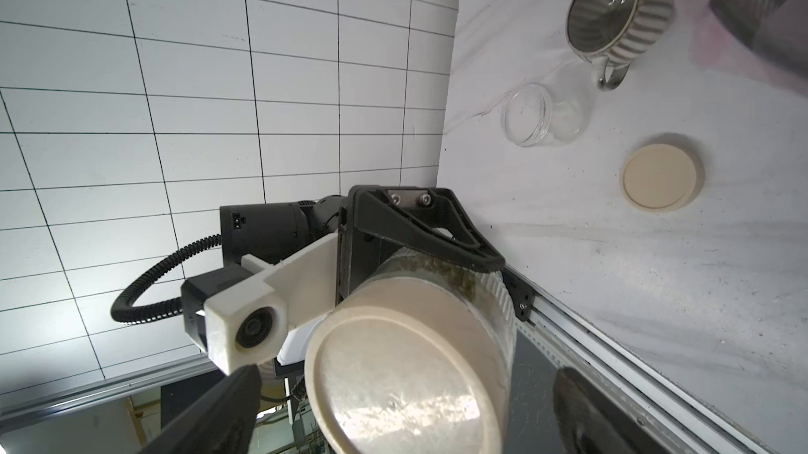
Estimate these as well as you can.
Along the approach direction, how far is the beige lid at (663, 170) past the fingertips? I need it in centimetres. 28.3 centimetres
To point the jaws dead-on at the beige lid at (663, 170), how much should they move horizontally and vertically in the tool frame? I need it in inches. Right 12.1 inches, down 1.2 inches
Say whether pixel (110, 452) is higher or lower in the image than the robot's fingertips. Lower
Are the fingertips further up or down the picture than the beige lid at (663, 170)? Down
